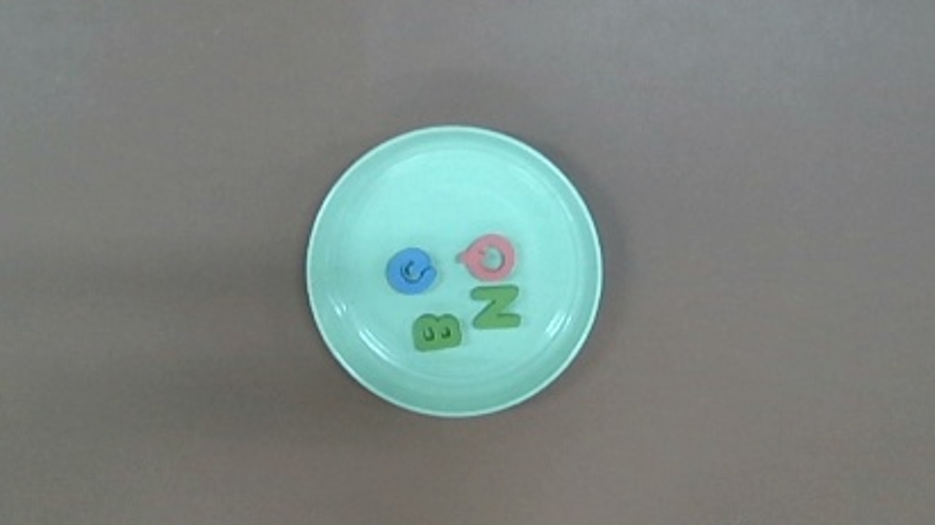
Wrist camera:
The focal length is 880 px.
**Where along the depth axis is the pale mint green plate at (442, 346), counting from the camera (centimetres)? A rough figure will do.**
62 cm

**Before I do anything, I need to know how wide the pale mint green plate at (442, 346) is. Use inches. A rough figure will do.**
8 in

